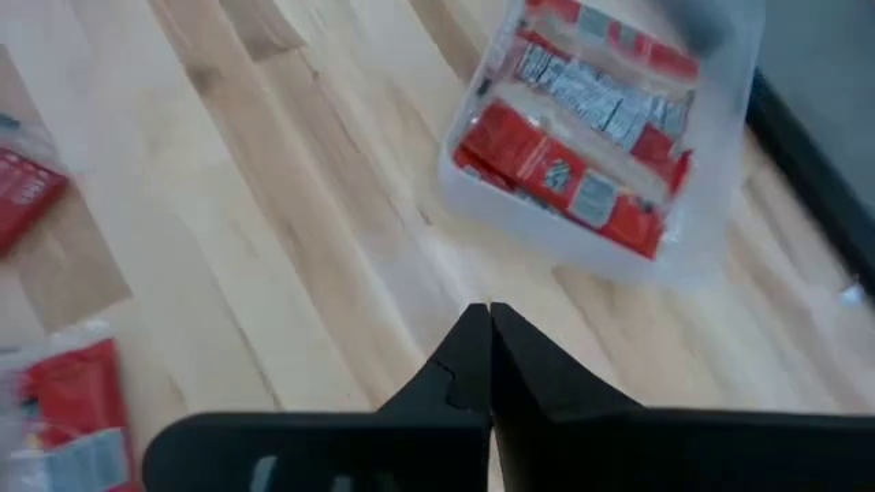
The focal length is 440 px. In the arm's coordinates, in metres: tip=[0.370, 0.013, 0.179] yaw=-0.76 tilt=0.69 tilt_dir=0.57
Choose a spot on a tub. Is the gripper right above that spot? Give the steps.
Tub: at (723, 205)
Where the gripper would land: (404, 363)
Gap right in the image ≈ 0.265 m
Gap up in the image ≈ 0.133 m
Image right, in the arm's axes = (cos(yaw), sin(yaw)) = (cos(-0.76), sin(-0.76)) = (0.725, -0.689)
Image up, in the arm's axes = (-sin(yaw), cos(yaw)) = (0.689, 0.725)
Move = gap right × image right + gap up × image up = 0.265 × (0.725, -0.689) + 0.133 × (0.689, 0.725) = (0.284, -0.086) m
Target = tip + move = (0.370, 0.013) + (0.284, -0.086) = (0.654, -0.073) m
Length of the move = √(0.284² + (-0.086)²) = 0.297 m
Lined up (within 0.02 m)? 0.297 ≥ 0.02, so no
